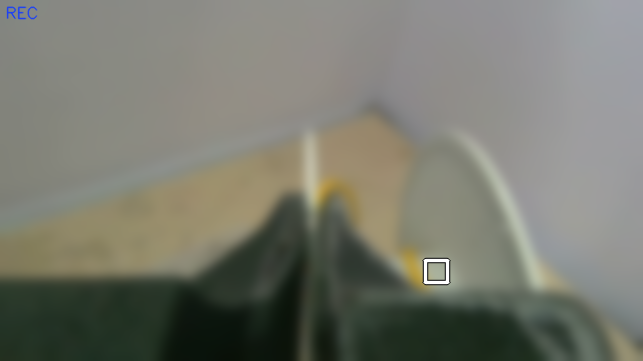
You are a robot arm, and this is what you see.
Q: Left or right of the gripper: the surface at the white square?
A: Right, that's it.
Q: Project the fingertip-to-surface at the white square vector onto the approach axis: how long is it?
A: Around 0.8 centimeters forward.
